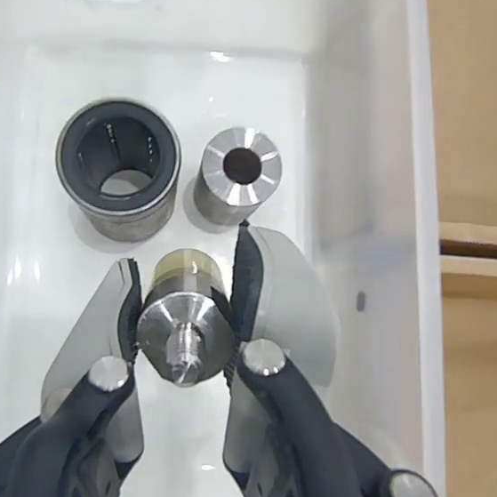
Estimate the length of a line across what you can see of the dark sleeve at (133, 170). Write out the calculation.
Physical size ≈ 4.9 cm
Endpoints: (57, 170), (179, 170)
Size in pixels = 179 - 57 = 122 px
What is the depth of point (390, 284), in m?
0.17
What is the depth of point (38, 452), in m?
0.07
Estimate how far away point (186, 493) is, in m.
0.23
